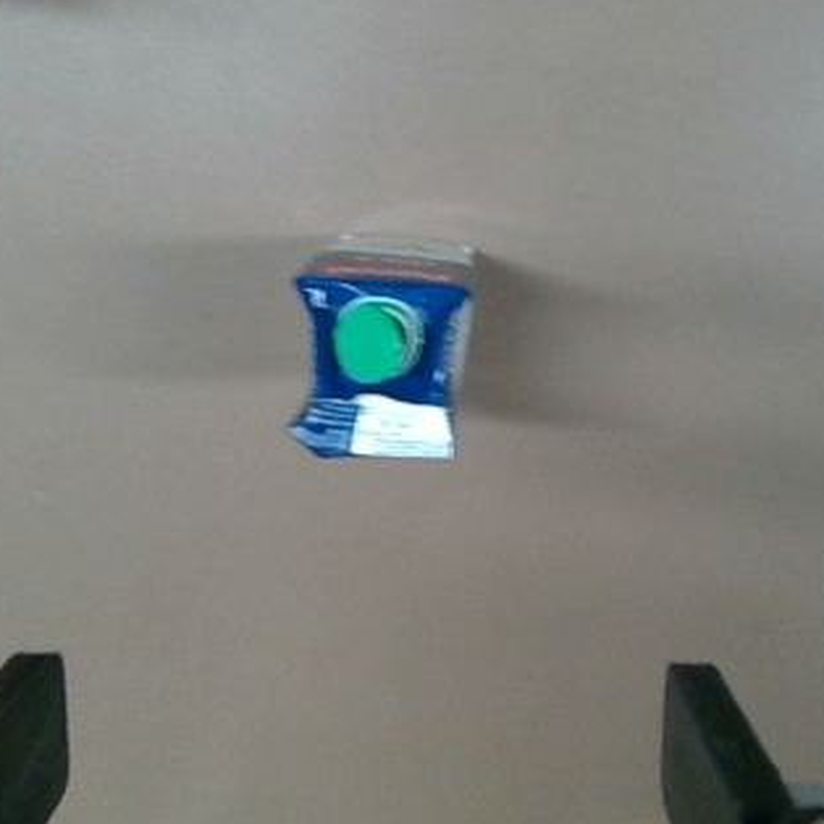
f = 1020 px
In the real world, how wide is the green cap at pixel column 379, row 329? 34 mm.
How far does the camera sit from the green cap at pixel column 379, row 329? 396 mm.
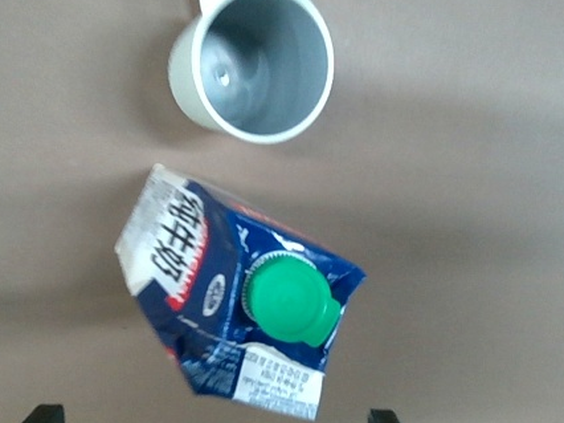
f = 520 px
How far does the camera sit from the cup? 363 mm.
